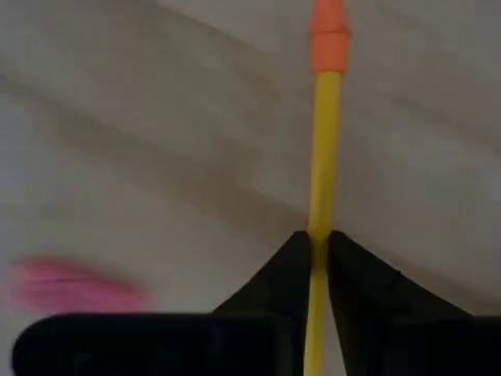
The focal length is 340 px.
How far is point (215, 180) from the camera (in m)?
0.127
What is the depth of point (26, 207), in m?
0.134
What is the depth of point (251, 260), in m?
0.131
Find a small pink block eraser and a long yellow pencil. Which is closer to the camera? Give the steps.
Small pink block eraser: pixel (55, 286), depth ≈ 13.5 cm
Long yellow pencil: pixel (329, 26), depth ≈ 10.4 cm
Depths: 10.4 < 13.5
Answer: long yellow pencil
